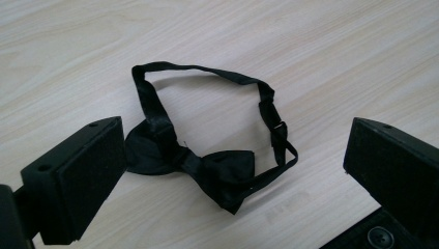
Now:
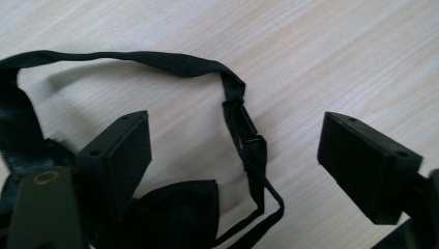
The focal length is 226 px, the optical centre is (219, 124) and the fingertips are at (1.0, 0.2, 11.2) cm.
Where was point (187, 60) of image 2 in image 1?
[239, 76]
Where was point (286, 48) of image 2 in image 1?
[300, 74]
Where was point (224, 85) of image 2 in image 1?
[259, 92]
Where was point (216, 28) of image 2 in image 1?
[257, 60]
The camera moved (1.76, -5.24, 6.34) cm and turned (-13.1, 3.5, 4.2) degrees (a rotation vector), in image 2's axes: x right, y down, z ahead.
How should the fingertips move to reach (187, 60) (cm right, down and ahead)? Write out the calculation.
In image 1: (239, 76)
Lens distortion: small
Corrected for the turn = (239, 76) rotated by (13.1, -3.5, -4.2) degrees = (220, 17)
Disparity in y = 17 - 60 = -43 px
Pixels from centre = 17 - 124 = -107 px
Depth = (focal length * move down - pixels from centre * move ahead) / disparity = (226 * (-5.24) - (-107) * 6.34) / (-43) = (-1184.24 - (-678.38)) / (-43) = -505.86 / (-43) = 11.8 cm
Right of the camera = (x - centre x) * depth / focal length = (187 - 219) * 11.8 / 226 = -1.7 cm
Down from the camera = (y - centre y) * depth / focal length = (60 - 124) * 11.8 / 226 = -3.3 cm
Offset = (right, down, depth) - fingertips = (-1.7, -3.3, 11.8) - (1.0, 0.2, 11.2) = (-2.7, -3.5, 0.6) cm
Between the fingers? no
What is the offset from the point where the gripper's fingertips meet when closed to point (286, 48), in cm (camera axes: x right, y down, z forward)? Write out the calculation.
In image 1: (300, 74)
Lens distortion: small
Corrected for the turn = (300, 74) rotated by (13.1, -3.5, -4.2) degrees = (285, 12)
Disparity in y = 12 - 48 = -36 px
Pixels from centre = 12 - 124 = -112 px
Depth = (focal length * move down - pixels from centre * move ahead) / disparity = (226 * (-5.24) - (-112) * 6.34) / (-36) = (-1184.24 - (-710.08)) / (-36) = -474.16 / (-36) = 13.2 cm
Right of the camera = (x - centre x) * depth / focal length = (286 - 219) * 13.2 / 226 = 3.9 cm
Down from the camera = (y - centre y) * depth / focal length = (48 - 124) * 13.2 / 226 = -4.4 cm
Offset = (right, down, depth) - fingertips = (3.9, -4.4, 13.2) - (1.0, 0.2, 11.2) = (2.9, -4.6, 2.0) cm
Between the fingers? no
